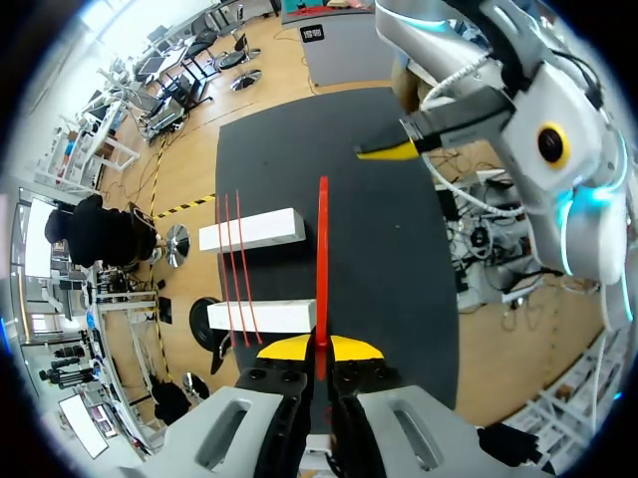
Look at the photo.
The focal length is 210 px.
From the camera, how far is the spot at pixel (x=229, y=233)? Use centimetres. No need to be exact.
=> 50 cm.
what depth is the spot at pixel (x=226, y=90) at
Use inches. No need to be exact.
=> 67 in.
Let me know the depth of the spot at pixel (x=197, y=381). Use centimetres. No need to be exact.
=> 138 cm.
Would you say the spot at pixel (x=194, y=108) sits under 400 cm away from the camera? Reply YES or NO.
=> YES.
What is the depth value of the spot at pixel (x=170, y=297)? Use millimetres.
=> 1507 mm.
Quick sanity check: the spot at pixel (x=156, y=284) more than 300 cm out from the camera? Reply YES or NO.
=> NO.
